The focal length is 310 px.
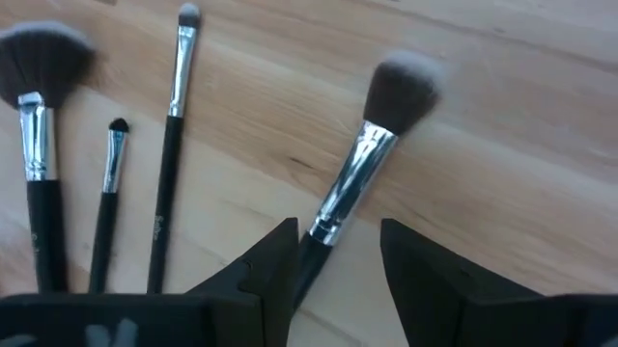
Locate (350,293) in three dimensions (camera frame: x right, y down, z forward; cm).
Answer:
(1.6, 4.6, 12.1)

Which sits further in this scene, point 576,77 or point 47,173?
point 47,173

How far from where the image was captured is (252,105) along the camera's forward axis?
13.3 centimetres

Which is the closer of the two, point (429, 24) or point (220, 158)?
point (429, 24)

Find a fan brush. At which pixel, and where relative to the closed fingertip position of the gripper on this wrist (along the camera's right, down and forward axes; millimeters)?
(37, 145), offset (-151, -34, 51)

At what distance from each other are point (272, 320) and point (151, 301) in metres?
0.037

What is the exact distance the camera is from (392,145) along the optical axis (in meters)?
0.114

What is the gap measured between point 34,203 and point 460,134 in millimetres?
202

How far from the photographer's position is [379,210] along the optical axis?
0.118 metres

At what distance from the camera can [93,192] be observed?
16.0 cm

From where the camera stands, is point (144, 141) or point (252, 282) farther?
point (144, 141)

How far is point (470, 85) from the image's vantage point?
0.108 meters

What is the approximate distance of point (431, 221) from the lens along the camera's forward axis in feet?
0.369

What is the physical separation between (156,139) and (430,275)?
13.2 cm

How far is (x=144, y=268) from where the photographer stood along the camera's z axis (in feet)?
0.495

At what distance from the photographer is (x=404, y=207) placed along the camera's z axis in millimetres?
115

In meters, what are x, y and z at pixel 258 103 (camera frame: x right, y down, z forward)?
(-0.021, -0.030, 0.132)

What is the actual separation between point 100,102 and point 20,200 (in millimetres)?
79

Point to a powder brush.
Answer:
[359, 173]
